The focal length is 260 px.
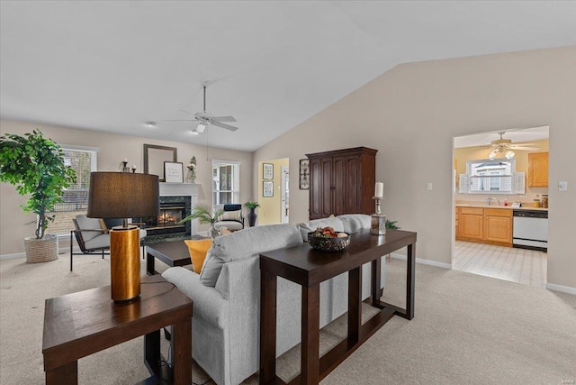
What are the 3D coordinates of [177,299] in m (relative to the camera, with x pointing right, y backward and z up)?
(-0.60, -1.43, -0.58)

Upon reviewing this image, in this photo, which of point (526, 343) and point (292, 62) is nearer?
point (526, 343)

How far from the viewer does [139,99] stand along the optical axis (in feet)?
13.8

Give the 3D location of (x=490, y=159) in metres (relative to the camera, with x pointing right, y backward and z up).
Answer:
(4.60, -5.95, 0.75)

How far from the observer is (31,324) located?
236cm

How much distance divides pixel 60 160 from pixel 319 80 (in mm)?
4469

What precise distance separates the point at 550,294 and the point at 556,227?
81 centimetres

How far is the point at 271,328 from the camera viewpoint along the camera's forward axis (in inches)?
66.7

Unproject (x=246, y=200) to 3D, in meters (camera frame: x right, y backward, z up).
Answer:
(-1.22, -7.66, -0.24)

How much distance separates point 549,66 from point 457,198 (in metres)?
3.89

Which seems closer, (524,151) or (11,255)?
(11,255)

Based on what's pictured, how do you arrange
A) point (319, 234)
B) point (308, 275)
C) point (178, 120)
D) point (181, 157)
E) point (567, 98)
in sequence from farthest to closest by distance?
point (181, 157) > point (178, 120) > point (567, 98) > point (319, 234) > point (308, 275)

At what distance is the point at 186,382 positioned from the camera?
1.40 meters

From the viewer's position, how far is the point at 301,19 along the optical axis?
3039 mm

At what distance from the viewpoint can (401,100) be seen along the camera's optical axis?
4.54 metres

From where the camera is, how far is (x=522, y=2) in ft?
7.72

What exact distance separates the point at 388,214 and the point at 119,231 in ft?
14.3

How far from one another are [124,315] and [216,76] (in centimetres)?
351

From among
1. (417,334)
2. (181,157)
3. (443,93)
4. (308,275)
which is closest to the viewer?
(308,275)

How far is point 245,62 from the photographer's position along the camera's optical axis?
3682 millimetres

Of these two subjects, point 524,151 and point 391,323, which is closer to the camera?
point 391,323

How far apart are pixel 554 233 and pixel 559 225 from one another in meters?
0.11

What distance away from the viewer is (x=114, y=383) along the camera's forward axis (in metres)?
1.66
